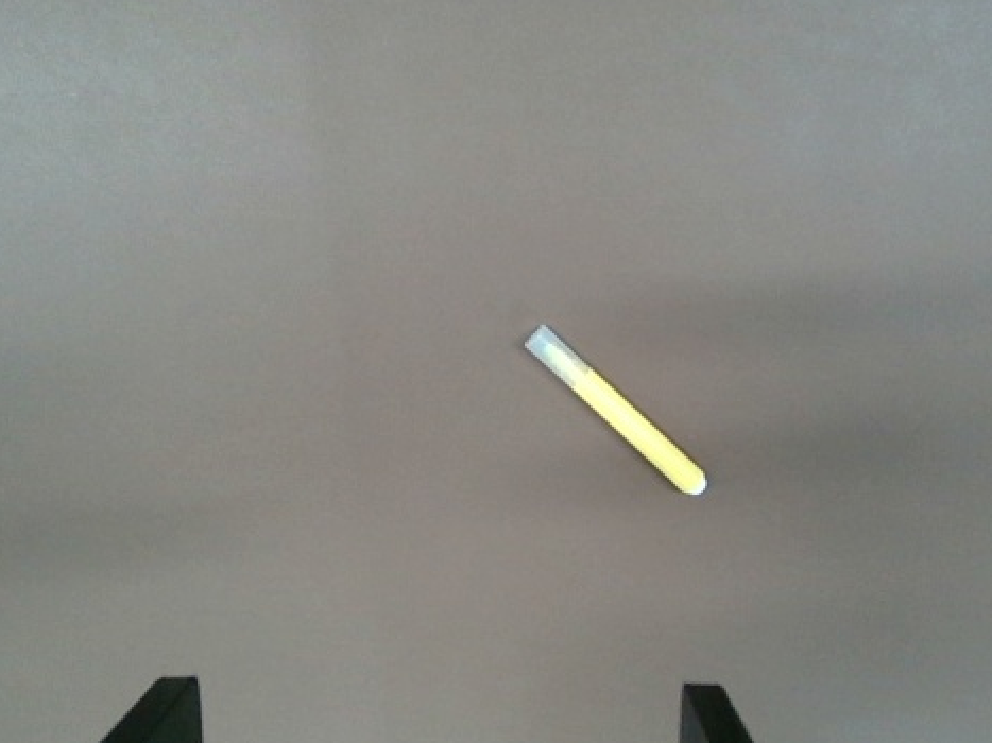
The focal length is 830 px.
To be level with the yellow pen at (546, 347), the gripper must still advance 0.29 m.
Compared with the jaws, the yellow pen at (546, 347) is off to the right.
